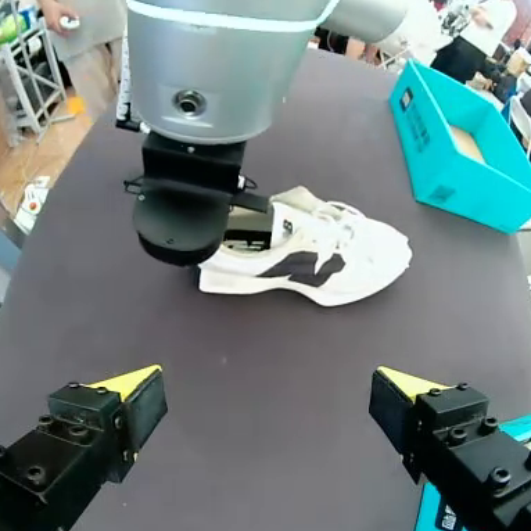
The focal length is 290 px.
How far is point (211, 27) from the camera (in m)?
0.083
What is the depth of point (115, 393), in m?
0.076
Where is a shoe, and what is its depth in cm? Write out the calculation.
Pixel: (319, 250)
Opposite edges: (302, 293), (313, 194)
Apparent size = √((313 − 302)² + (293 − 194)²) = 100 px
Actual size ≈ 12.0 cm
Depth = focal length × actual size / apparent size = 290 × 12.0 / 100 = 34.8 cm
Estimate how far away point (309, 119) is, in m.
0.540
